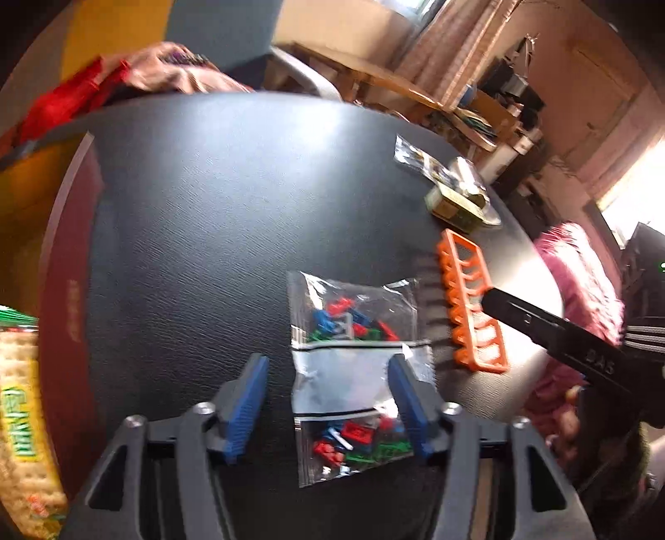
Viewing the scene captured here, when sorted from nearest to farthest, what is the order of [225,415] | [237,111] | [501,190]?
[225,415] < [237,111] < [501,190]

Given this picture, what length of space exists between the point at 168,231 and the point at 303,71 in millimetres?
615

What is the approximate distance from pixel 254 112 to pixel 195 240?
0.755 feet

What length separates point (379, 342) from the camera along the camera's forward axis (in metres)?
0.16

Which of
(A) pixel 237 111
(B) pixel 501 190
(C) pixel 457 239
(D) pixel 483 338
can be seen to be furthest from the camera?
(B) pixel 501 190

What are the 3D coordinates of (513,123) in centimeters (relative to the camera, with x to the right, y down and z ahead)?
(133.3, -120.0, 116.2)

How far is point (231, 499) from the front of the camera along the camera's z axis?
0.09m

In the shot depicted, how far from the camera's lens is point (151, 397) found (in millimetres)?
102

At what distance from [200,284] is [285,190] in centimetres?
11.4

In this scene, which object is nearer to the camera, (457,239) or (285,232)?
(285,232)

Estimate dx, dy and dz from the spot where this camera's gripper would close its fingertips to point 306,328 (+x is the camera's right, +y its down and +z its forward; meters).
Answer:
(-0.012, -0.012, 0.018)

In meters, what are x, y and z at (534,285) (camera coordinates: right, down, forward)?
(0.348, -0.009, 0.326)

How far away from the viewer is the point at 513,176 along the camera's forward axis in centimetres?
165.7

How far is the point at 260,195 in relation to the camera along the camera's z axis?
19.6cm

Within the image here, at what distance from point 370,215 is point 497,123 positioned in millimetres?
1952

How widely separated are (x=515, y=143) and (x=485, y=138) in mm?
449

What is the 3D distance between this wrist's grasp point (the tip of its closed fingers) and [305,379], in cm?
1.9

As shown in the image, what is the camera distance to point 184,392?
0.11 m

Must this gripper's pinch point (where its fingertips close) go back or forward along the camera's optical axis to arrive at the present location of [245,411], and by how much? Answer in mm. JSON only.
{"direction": "back", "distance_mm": 50}

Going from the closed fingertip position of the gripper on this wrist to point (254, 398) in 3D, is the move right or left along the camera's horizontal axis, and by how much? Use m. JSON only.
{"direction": "left", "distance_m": 0.028}

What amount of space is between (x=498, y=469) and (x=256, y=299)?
150mm

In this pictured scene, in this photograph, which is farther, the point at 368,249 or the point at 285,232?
the point at 368,249

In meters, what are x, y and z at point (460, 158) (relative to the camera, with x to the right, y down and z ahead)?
(0.228, -0.226, 0.352)

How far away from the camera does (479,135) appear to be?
110.2 cm

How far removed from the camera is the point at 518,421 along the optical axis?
0.06 metres

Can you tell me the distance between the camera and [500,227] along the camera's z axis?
0.37 metres
